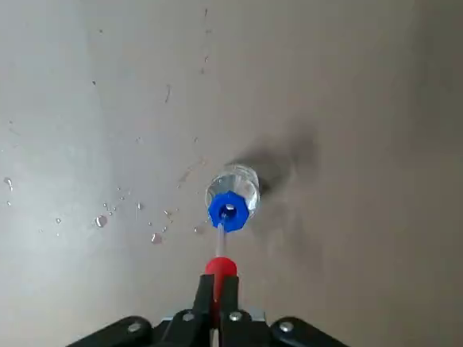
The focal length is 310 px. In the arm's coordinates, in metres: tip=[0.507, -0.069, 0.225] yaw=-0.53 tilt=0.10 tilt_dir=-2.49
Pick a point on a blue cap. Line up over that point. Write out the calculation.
Blue cap: pixel (228, 210)
Going straight down, the gripper lands at: (233, 217)
Offset right in the picture ≈ -0.005 m
Offset up in the picture ≈ 0.004 m
Picture right, in the arm's axes = (cos(yaw), sin(yaw)) = (cos(-0.53), sin(-0.53)) = (0.863, -0.506)
Picture up, in the arm's axes = (-sin(yaw), cos(yaw)) = (0.506, 0.863)
Move = offset right * picture right + offset up * picture up = -0.005 * (0.863, -0.506) + 0.004 * (0.506, 0.863) = (-0.002, 0.006) m
Target = tip + move = (0.507, -0.069) + (-0.002, 0.006) = (0.505, -0.063) m
Distance to move = sqrt((-0.002)^2 + 0.006^2) = 0.006 m
Lined up to begin with (within 0.02 m)? 0.006 < 0.02, so yes
